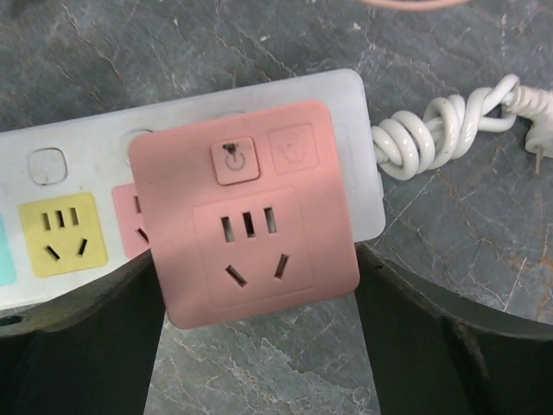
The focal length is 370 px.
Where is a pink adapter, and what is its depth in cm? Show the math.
Position in the image: (240, 181)
Endpoints: (148, 235), (344, 193)
Size in the image = √((344 - 148)² + (235 - 193)²) = 200 px
Real size ≈ 6.0 cm
Distance from the camera = focal length × real size / size in the image = 370 × 6.0 / 200 = 11.1 cm
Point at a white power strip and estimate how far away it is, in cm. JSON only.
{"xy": [18, 201], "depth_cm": 16.4}
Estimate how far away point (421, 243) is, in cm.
20.3
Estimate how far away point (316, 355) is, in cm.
20.6
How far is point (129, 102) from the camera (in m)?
0.192
